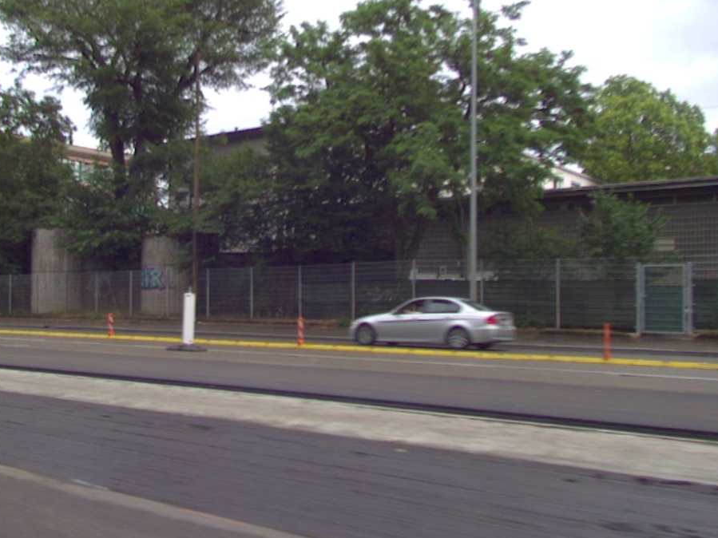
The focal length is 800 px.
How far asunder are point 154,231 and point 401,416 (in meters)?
29.2

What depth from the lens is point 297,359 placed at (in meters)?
16.8

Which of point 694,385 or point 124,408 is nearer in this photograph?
point 124,408

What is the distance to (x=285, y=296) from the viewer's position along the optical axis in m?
37.2

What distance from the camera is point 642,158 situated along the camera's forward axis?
64550mm

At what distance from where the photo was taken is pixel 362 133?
33.3 metres

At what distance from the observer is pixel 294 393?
10768mm

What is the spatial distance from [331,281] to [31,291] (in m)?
19.2

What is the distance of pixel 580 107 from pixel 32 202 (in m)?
31.3

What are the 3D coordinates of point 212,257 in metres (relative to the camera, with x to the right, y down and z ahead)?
(-6.73, -0.51, 35.97)

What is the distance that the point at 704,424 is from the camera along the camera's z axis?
8.57 metres

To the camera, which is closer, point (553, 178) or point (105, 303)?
point (553, 178)

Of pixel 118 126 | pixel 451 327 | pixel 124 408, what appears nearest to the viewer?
pixel 124 408

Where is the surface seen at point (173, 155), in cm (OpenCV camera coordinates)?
(-896, -537, 3779)

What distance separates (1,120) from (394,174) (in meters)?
27.7

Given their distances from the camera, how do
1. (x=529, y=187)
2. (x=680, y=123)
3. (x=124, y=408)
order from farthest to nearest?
(x=680, y=123), (x=529, y=187), (x=124, y=408)

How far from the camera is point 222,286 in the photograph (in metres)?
36.6

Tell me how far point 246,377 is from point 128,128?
34.1m

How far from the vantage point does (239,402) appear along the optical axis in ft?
34.0

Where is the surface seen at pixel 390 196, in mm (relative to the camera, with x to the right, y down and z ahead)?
(1047, -2596, 30281)

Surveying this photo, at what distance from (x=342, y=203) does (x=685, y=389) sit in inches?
1044

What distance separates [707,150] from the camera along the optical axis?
65914 mm
